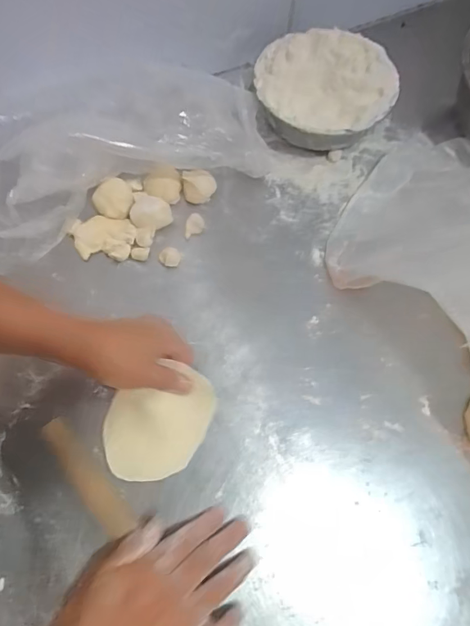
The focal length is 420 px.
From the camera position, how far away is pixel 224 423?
0.426m

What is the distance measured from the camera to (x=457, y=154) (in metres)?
0.553

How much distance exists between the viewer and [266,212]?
0.532 m

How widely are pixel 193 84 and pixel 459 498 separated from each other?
542mm

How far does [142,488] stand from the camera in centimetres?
40.4

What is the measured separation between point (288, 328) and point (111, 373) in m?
0.204

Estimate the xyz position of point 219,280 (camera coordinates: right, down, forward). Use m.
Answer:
(-0.018, -0.039, 0.497)

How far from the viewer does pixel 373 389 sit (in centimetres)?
44.9

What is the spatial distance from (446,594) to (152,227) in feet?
1.541

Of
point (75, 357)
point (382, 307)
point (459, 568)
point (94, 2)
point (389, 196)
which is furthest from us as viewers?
point (94, 2)

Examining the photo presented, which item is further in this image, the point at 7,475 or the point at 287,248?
the point at 287,248

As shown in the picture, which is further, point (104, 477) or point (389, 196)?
point (389, 196)

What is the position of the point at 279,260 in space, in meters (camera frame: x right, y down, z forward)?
(0.054, -0.063, 0.509)

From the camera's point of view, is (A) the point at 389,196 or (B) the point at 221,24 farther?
(B) the point at 221,24

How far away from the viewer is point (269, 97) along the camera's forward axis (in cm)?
52.2

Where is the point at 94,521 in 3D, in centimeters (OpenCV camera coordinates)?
(-13.0, 19.3, 39.2)

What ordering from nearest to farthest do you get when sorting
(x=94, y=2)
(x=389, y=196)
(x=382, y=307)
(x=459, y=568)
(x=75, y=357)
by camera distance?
(x=75, y=357) → (x=459, y=568) → (x=382, y=307) → (x=389, y=196) → (x=94, y=2)

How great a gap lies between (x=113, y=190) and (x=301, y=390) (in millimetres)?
325

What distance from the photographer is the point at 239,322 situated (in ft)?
1.551

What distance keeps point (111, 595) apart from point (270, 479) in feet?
0.541

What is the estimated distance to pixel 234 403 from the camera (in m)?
0.433

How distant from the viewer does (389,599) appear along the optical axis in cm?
37.8

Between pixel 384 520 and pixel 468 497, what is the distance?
0.085 metres
